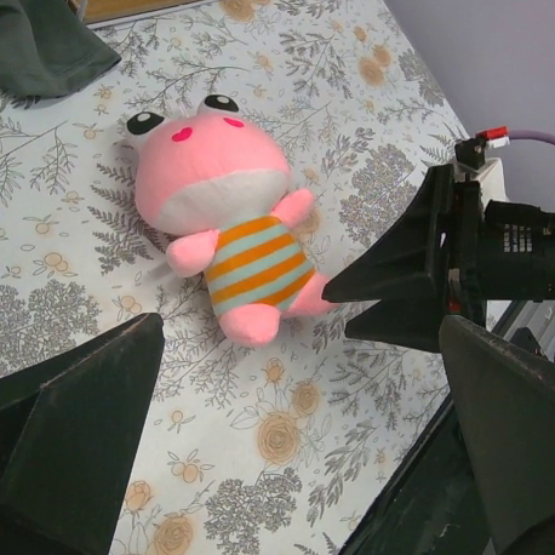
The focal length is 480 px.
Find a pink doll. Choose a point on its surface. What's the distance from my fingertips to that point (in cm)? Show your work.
Where the fingertips would meet: at (301, 326), depth ≈ 14.9 cm
Pink doll: at (213, 176), depth ≈ 33.0 cm
Ahead = object depth − fingertip depth = 33.0 − 14.9 = 18.1 cm
Right of the fingertips ≈ -6.2 cm
Down from the fingertips ≈ -8.2 cm
Straight-line distance = √(ahead² + right² + down²) = √(18.1² + (-6.2)² + (-8.2)²) = 20.8 cm
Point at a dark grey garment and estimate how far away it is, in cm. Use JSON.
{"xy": [9, 22], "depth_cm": 33.3}
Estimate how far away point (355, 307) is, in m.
0.47
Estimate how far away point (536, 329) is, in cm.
63.3
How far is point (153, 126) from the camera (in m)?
0.35
